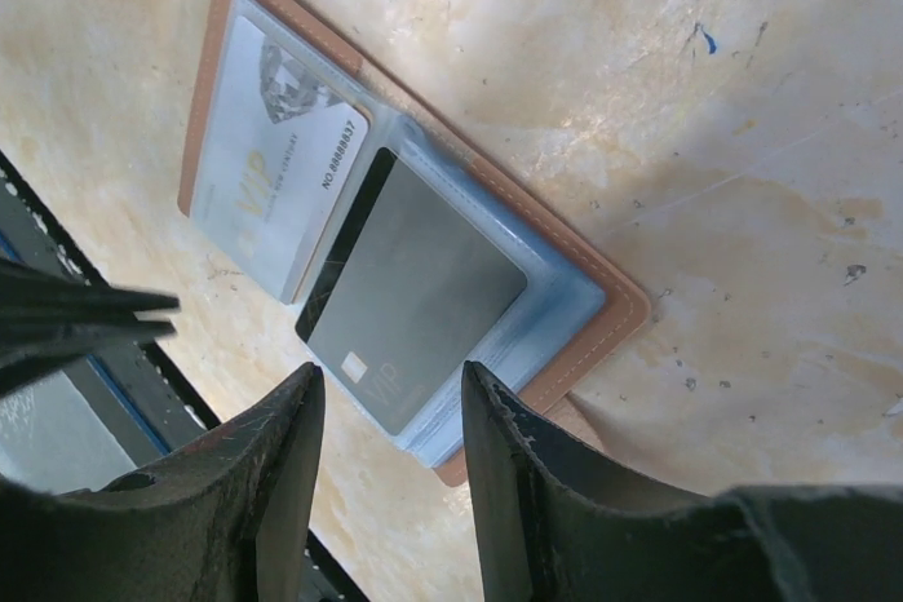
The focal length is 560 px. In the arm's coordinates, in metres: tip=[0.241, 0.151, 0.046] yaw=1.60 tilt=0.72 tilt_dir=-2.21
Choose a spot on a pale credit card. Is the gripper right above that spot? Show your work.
Pale credit card: at (287, 131)
Spot straight below the gripper: (437, 338)
Gap right in the image: about -0.055 m
Gap up in the image: about 0.055 m
Image right, in the arm's axes = (cos(yaw), sin(yaw)) = (cos(1.60), sin(1.60)) = (-0.029, 1.000)
Image up, in the arm's axes = (-sin(yaw), cos(yaw)) = (-1.000, -0.029)
Move = gap right * image right + gap up * image up = -0.055 * (-0.029, 1.000) + 0.055 * (-1.000, -0.029) = (-0.053, -0.057) m
Goal = tip + move = (0.241, 0.151) + (-0.053, -0.057) = (0.188, 0.094) m
Length of the move = sqrt((-0.053)^2 + (-0.057)^2) = 0.078 m
Lined up (within 0.02 m)? 0.078 >= 0.02, so no
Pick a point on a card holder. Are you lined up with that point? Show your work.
Card holder: at (373, 92)
Spot straight below the gripper: (437, 338)
Gap right in the image: about -0.029 m
Gap up in the image: about 0.067 m
Image right, in the arm's axes = (cos(yaw), sin(yaw)) = (cos(1.60), sin(1.60)) = (-0.029, 1.000)
Image up, in the arm's axes = (-sin(yaw), cos(yaw)) = (-1.000, -0.029)
Move = gap right * image right + gap up * image up = -0.029 * (-0.029, 1.000) + 0.067 * (-1.000, -0.029) = (-0.066, -0.031) m
Goal = tip + move = (0.241, 0.151) + (-0.066, -0.031) = (0.175, 0.120) m
Length of the move = sqrt((-0.066)^2 + (-0.031)^2) = 0.073 m
Lined up (within 0.02 m)? 0.073 >= 0.02, so no
